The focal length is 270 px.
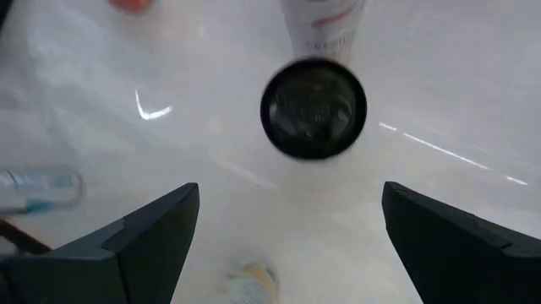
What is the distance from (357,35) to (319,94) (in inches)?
7.38

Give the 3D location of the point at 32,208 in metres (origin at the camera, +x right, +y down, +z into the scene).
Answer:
(-0.259, 0.061, 0.295)

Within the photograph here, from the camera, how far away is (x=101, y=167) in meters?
0.339

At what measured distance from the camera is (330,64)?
13.9cm

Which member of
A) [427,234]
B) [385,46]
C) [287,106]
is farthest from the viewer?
[385,46]

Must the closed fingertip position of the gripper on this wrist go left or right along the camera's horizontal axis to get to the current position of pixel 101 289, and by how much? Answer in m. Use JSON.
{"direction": "left", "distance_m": 0.044}

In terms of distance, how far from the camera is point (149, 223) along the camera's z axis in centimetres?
7.2

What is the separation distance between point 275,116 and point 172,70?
0.757 feet

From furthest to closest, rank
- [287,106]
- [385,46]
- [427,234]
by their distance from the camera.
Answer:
[385,46] > [287,106] > [427,234]

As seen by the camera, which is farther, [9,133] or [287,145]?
[9,133]

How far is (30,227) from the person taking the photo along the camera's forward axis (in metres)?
0.355

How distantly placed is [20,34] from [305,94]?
444mm

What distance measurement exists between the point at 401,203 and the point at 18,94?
0.485 metres

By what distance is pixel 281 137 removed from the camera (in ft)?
0.485

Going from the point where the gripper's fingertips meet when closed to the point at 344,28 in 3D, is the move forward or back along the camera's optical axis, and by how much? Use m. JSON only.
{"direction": "forward", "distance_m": 0.071}

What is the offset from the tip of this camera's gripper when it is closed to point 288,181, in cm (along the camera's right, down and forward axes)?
(0.9, 1.3, 18.8)

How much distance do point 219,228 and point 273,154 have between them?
0.337 feet

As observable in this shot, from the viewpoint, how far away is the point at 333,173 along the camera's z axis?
28.9cm

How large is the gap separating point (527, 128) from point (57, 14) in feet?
1.835

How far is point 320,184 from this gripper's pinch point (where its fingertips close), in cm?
18.7

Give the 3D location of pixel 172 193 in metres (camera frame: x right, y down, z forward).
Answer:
(-0.034, 0.014, 0.093)

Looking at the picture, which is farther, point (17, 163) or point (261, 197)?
point (17, 163)

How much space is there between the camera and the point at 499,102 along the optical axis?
263 millimetres

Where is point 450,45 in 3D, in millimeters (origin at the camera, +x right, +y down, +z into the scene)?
(180, -107, 273)

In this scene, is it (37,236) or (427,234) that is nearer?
(427,234)

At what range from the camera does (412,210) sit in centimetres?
8.6

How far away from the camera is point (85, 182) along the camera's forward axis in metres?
0.343
